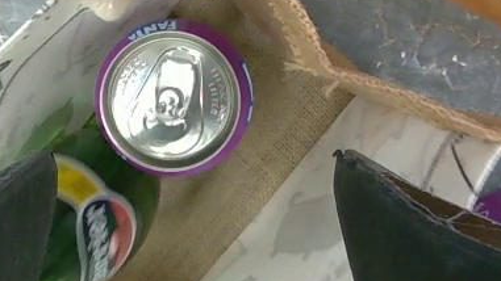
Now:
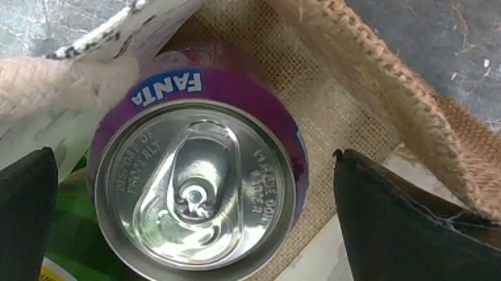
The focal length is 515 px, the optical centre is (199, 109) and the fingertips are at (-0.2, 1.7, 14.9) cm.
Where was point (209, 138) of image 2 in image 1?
[181, 59]
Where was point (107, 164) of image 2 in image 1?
[110, 77]
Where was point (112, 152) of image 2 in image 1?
[113, 70]
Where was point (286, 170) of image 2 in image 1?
[234, 85]
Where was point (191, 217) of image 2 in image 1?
[167, 116]
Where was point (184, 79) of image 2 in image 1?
[165, 24]
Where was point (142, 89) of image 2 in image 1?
[136, 31]
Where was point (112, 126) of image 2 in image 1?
[114, 51]
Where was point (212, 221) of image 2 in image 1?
[182, 119]
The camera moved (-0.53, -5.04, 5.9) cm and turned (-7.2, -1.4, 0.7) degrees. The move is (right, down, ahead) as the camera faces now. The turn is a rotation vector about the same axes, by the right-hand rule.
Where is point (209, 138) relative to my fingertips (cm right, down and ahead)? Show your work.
In image 1: (181, 59)
Lens distortion: small
Without the rotation = (181, 59) rotated by (7.2, 1.4, -0.7) degrees = (192, -7)
Disparity in y = -7 - 138 = -145 px
Pixels from centre = -7 - 109 = -116 px
Depth = (focal length × move down - pixels from centre × move ahead) / disparity = (515 × (-5.04) - (-116) × 5.9) / (-145) = (-2595.6 - (-684.4)) / (-145) = -1911.2 / (-145) = 13.2 cm
Right of the camera = (x - centre x) × depth / focal length = (209 - 199) × 13.2 / 515 = 0.3 cm
Down from the camera = (y - centre y) × depth / focal length = (138 - 109) × 13.2 / 515 = 0.7 cm
From the fingertips = (right, down, depth) - fingertips = (0.3, 0.7, 13.2) - (-0.2, 1.7, 14.9) = (0.5, -1.0, -1.7) cm
Between the fingers? no
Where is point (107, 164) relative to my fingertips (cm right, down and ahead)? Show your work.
In image 1: (110, 77)
Lens distortion: small
Without the rotation = (110, 77) rotated by (7.2, 1.4, -0.7) degrees = (121, 12)
Disparity in y = 12 - 164 = -152 px
Pixels from centre = 12 - 109 = -97 px
Depth = (focal length × move down - pixels from centre × move ahead) / disparity = (515 × (-5.04) - (-97) × 5.9) / (-152) = (-2595.6 - (-572.3)) / (-152) = -2023.3 / (-152) = 13.3 cm
Right of the camera = (x - centre x) × depth / focal length = (107 - 199) × 13.3 / 515 = -2.4 cm
Down from the camera = (y - centre y) × depth / focal length = (164 - 109) × 13.3 / 515 = 1.4 cm
From the fingertips = (right, down, depth) - fingertips = (-2.4, 1.4, 13.3) - (-0.2, 1.7, 14.9) = (-2.2, -0.3, -1.6) cm
Between the fingers? maybe
